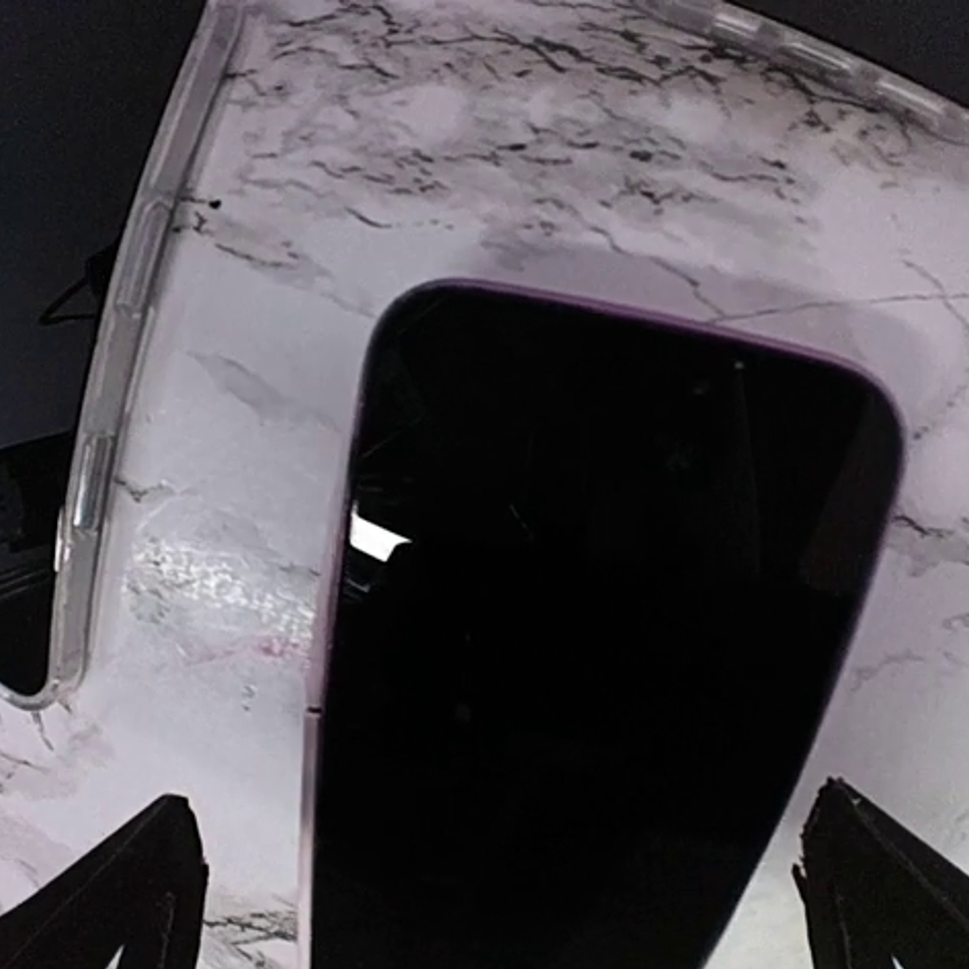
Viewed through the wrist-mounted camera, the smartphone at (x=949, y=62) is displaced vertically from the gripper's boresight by 112 millimetres up.
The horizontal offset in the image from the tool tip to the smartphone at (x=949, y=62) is 70 millimetres right.
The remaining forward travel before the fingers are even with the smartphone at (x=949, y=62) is 40 millimetres.
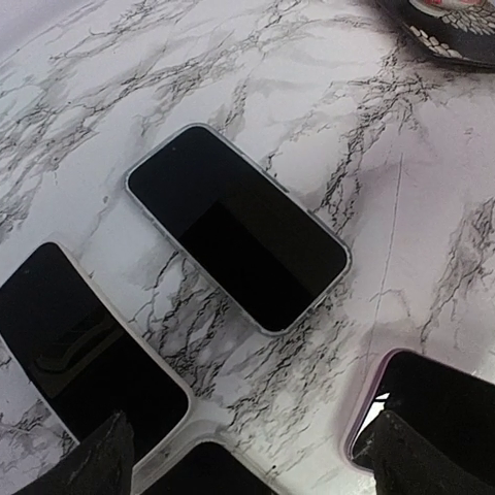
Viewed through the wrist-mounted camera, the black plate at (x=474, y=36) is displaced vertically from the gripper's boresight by 197 millimetres up.
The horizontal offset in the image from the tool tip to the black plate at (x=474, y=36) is 261 millimetres right.
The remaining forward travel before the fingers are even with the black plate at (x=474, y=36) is 309 millimetres.
